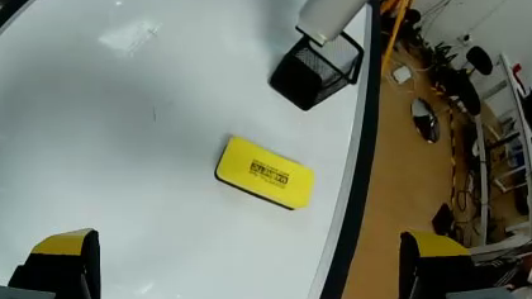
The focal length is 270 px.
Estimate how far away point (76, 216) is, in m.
0.225
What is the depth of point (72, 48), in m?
0.298
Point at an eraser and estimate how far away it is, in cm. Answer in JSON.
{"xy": [266, 172], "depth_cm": 29.1}
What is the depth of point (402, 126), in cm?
161.5
